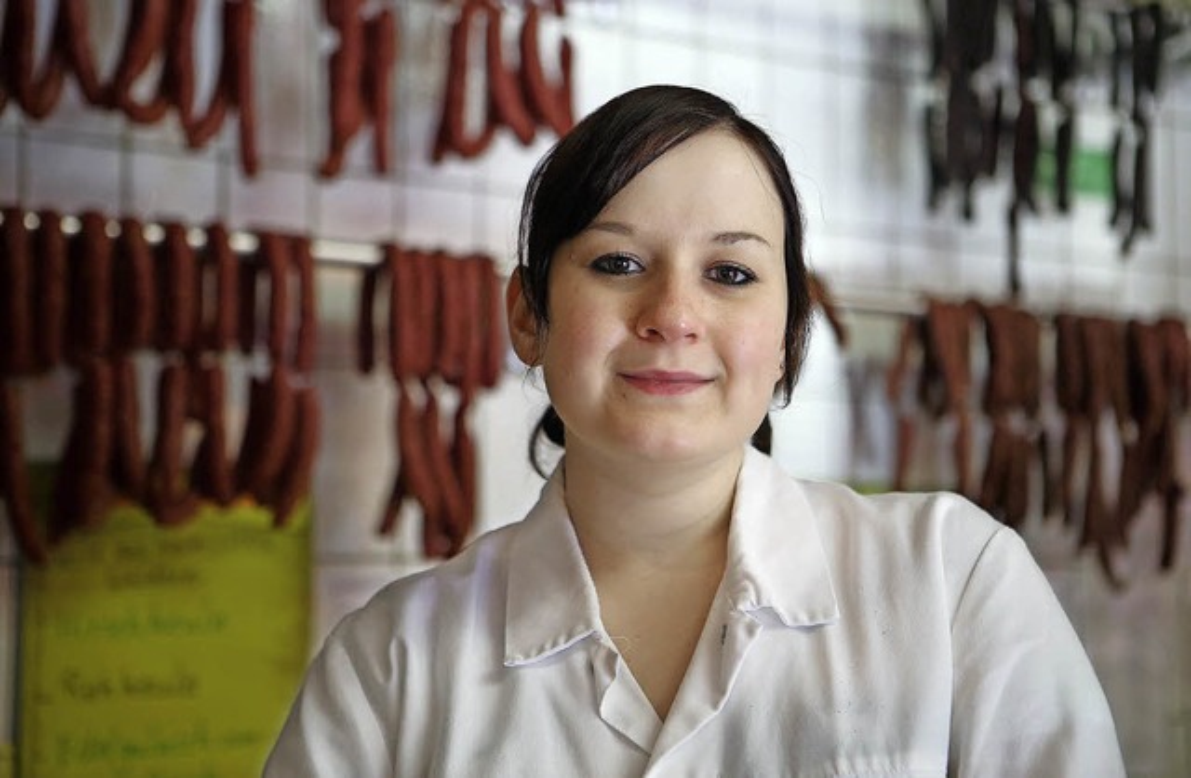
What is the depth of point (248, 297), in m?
2.506
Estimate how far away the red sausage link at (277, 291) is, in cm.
248.2
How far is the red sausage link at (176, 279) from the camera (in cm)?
242.2
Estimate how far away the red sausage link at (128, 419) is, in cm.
238.7
